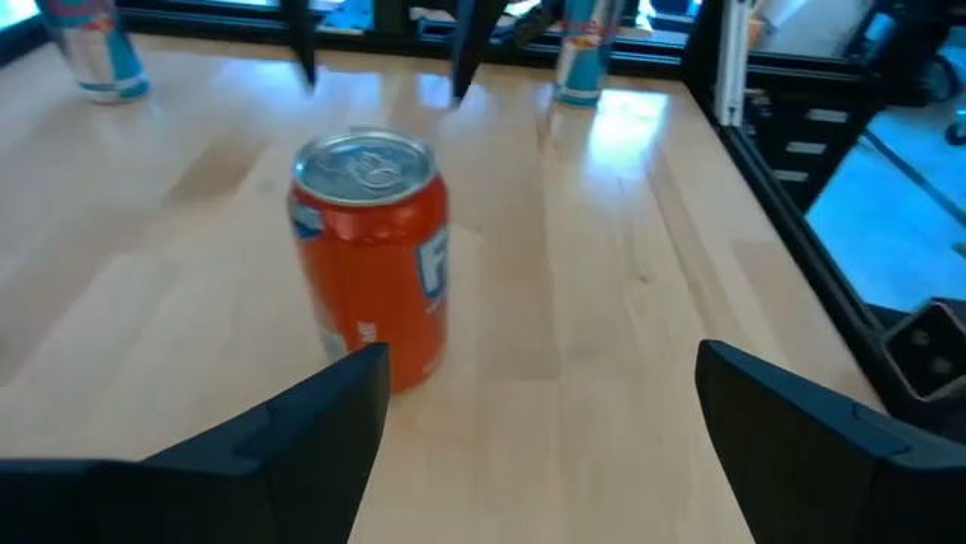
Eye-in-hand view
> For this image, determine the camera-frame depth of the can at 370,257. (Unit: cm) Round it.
19 cm, roughly.
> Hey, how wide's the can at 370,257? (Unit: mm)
About 61 mm.
